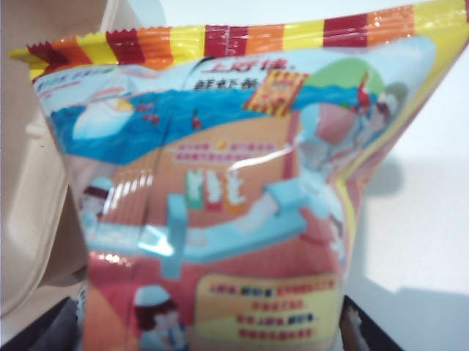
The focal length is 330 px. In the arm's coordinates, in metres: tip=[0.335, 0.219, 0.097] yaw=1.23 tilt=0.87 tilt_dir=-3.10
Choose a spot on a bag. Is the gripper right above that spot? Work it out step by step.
Bag: pixel (219, 205)
Spot straight below the gripper: (207, 303)
Gap right in the image ~ 0.019 m
Gap up in the image ~ 0.023 m
Image right, in the arm's axes = (cos(yaw), sin(yaw)) = (cos(1.23), sin(1.23)) = (0.334, 0.942)
Image up, in the arm's axes = (-sin(yaw), cos(yaw)) = (-0.942, 0.334)
Move = gap right * image right + gap up * image up = 0.019 * (0.334, 0.942) + 0.023 * (-0.942, 0.334) = (-0.015, 0.026) m
Goal = tip + move = (0.335, 0.219) + (-0.015, 0.026) = (0.320, 0.245) m
Length of the move = sqrt((-0.015)**2 + 0.026**2) = 0.030 m
Lined up (within 0.02 m)? 0.030 >= 0.02, so no
